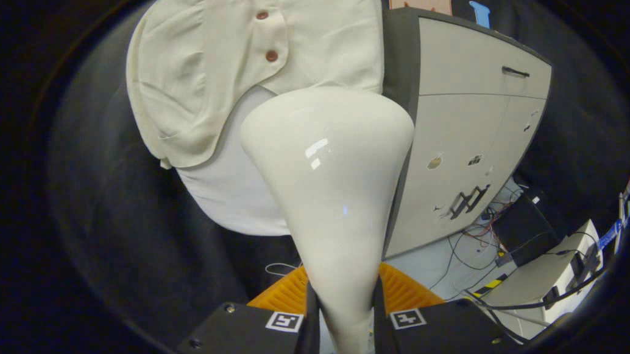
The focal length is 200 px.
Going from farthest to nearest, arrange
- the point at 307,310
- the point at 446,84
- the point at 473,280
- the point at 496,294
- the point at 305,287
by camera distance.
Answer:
the point at 473,280 > the point at 496,294 > the point at 446,84 > the point at 305,287 > the point at 307,310

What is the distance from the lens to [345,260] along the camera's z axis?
0.097 meters

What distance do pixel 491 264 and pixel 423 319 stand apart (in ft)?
1.249

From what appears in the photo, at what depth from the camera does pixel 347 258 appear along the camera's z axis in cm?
9.8

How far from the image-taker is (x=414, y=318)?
0.053 m

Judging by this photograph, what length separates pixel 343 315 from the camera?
88mm

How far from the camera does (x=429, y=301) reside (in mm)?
70

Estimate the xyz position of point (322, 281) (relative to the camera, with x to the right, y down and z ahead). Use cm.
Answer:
(0.2, 6.8, 9.8)

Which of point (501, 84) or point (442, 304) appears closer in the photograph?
point (442, 304)

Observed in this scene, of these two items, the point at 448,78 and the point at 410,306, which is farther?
the point at 448,78

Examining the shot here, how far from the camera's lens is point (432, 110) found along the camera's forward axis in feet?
0.485

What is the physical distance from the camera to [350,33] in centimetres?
11.7

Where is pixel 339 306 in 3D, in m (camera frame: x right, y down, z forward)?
(0.010, 0.085, 0.090)

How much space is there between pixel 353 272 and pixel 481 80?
0.224 m

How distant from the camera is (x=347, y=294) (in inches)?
3.58

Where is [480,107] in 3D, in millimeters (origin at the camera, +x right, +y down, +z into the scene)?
(172, -91, 147)

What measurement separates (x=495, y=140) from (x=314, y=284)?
292mm

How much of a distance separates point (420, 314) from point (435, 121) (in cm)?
17.9

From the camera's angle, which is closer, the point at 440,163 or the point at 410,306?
the point at 410,306

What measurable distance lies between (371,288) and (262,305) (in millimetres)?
63

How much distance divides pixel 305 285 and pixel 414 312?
68 millimetres

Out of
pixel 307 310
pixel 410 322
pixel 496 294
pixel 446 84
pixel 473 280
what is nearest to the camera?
pixel 410 322

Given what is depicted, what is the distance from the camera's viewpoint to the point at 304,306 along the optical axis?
8.1 centimetres
